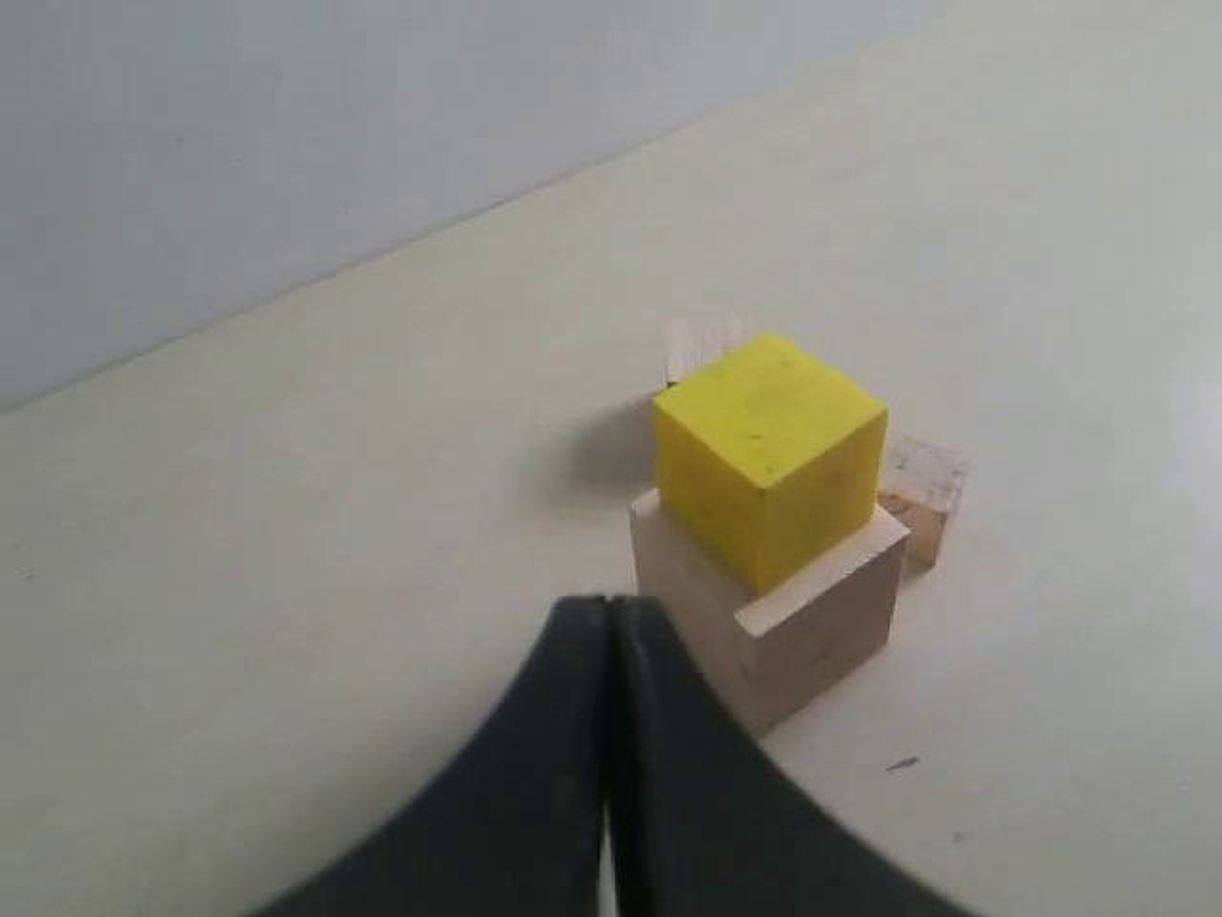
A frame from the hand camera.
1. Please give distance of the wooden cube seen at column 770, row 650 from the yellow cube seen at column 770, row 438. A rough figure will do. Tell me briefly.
About 8 cm.
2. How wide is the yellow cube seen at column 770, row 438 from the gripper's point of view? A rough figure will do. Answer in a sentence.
It's about 9 cm across.
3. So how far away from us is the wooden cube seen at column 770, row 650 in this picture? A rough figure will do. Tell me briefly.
35 cm from the camera.
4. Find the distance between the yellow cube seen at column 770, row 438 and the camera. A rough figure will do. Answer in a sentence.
I'd say 32 cm.
